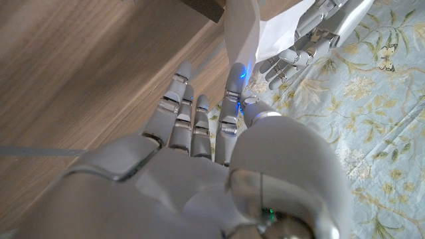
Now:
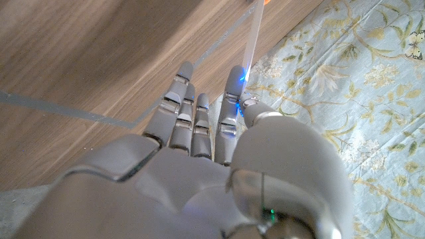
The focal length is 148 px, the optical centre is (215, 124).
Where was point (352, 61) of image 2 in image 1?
[331, 75]
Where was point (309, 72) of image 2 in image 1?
[293, 86]
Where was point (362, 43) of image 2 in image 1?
[339, 58]
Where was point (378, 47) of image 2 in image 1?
[353, 61]
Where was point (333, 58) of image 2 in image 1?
[314, 72]
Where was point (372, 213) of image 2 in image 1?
[364, 223]
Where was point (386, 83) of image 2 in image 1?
[364, 94]
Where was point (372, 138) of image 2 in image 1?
[357, 147]
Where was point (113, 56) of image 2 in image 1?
[92, 93]
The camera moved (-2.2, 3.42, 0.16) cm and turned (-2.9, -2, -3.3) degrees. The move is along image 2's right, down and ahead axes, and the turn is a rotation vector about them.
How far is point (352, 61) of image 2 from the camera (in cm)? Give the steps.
Same point in image 1: (331, 75)
Lens distortion: small, but non-square pixels can throw off triangulation
Depth ≈ 49.9 cm
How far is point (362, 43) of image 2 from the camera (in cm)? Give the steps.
Same point in image 1: (339, 58)
Lens distortion: small, but non-square pixels can throw off triangulation
Depth ≈ 49.5 cm
